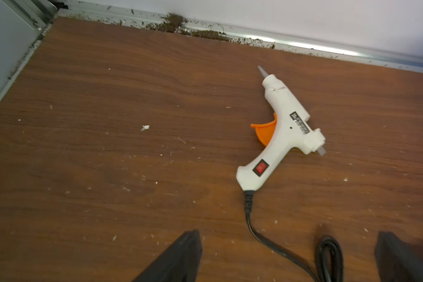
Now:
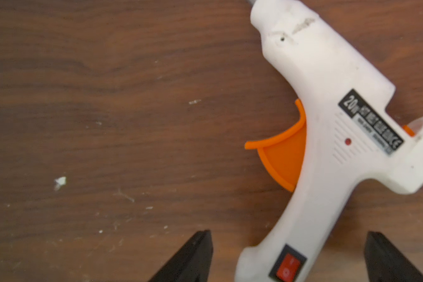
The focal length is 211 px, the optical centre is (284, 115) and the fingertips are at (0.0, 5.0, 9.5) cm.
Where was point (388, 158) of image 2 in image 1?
[303, 135]
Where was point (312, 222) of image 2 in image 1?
[273, 152]
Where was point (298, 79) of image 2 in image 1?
[276, 104]
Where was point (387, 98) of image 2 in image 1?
[306, 118]
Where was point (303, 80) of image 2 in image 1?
[278, 105]
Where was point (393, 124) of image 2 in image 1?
[306, 125]
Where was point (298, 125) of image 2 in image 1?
[274, 121]
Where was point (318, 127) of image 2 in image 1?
[281, 121]
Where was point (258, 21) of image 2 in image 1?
[265, 83]
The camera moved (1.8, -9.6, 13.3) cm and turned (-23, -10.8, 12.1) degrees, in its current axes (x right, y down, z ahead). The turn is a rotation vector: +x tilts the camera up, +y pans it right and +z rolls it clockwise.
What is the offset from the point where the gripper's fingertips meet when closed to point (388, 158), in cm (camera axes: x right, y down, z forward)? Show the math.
In image 1: (303, 135)
Lens distortion: small
Corrected for the turn = (303, 135) rotated by (23, 10.8, -12.1) degrees = (341, 38)
Disparity in y = 38 - 158 = -120 px
Pixels from centre = 38 - 115 = -77 px
Depth = (focal length × move down - pixels from centre × move ahead) / disparity = (211 × (-9.6) - (-77) × 13.3) / (-120) = (-2025.6 - (-1024.1)) / (-120) = -1001.5 / (-120) = 8.3 cm
Right of the camera = (x - centre x) × depth / focal length = (388 - 284) × 8.3 / 211 = 4.1 cm
Down from the camera = (y - centre y) × depth / focal length = (158 - 115) × 8.3 / 211 = 1.7 cm
From the fingertips = (right, down, depth) - fingertips = (4.1, 1.7, 8.3) - (0.0, 5.0, 9.5) = (4.1, -3.3, -1.2) cm
If I closed now, would that point be between the fingertips? no
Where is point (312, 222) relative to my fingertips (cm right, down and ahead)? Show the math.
In image 1: (273, 152)
Lens distortion: small
Corrected for the turn = (273, 152) rotated by (23, 10.8, -12.1) degrees = (312, 64)
Disparity in y = 64 - 222 = -158 px
Pixels from centre = 64 - 115 = -51 px
Depth = (focal length × move down - pixels from centre × move ahead) / disparity = (211 × (-9.6) - (-51) × 13.3) / (-158) = (-2025.6 - (-678.3)) / (-158) = -1347.3 / (-158) = 8.5 cm
Right of the camera ≈ 1.1 cm
Down from the camera ≈ 4.0 cm
From the fingertips = (right, down, depth) - fingertips = (1.1, 4.0, 8.5) - (0.0, 5.0, 9.5) = (1.1, -1.0, -1.0) cm
If I closed now, would that point be between the fingertips? maybe
